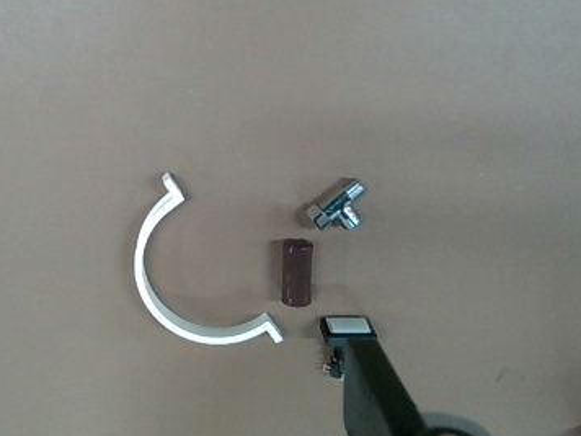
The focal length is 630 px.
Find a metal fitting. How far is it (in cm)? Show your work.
Position in the image: (332, 208)
Opposite edges: (317, 227), (364, 190)
Apparent size = √((364 - 317)² + (227 - 190)²) = 60 px
Real size ≈ 5.8 cm
Distance from the camera = focal length · real size / apparent size = 630 · 5.8 / 60 = 60.9 cm
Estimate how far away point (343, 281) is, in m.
0.639
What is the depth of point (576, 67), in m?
0.618
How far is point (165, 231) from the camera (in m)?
0.627
